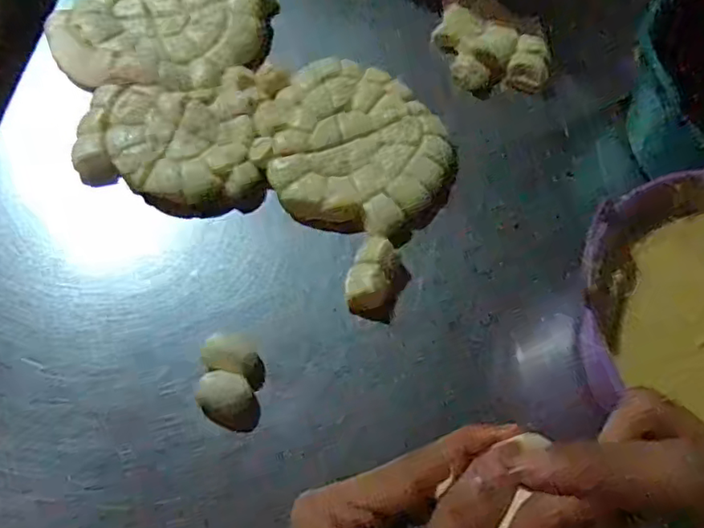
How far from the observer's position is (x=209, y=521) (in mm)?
480

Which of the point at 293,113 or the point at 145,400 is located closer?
the point at 145,400

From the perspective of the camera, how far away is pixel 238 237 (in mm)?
600

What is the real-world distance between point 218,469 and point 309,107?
15.03 inches

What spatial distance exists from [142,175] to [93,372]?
0.685 ft

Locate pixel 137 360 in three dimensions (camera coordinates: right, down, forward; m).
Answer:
(-0.192, 0.087, 0.524)

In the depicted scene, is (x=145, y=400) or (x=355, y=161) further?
(x=355, y=161)

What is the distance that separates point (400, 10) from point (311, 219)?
1.093ft

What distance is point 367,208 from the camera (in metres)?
0.599

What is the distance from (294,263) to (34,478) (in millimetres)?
287

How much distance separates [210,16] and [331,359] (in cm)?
43.9

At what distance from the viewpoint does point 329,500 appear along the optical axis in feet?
0.741

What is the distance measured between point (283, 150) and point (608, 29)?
375 millimetres

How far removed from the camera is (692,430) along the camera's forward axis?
0.186 meters

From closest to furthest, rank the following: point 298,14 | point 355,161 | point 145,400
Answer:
point 145,400 → point 355,161 → point 298,14

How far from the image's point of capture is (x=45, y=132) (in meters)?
0.637

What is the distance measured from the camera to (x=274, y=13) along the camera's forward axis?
2.480 ft

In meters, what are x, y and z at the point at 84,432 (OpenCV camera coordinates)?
(-0.221, 0.139, 0.484)

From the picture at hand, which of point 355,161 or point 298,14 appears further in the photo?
point 298,14

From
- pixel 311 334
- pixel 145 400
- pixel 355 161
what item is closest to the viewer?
pixel 145 400

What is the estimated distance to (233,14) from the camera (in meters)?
0.699

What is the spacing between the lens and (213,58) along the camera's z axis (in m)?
0.674

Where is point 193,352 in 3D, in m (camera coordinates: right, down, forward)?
(-0.145, 0.081, 0.536)
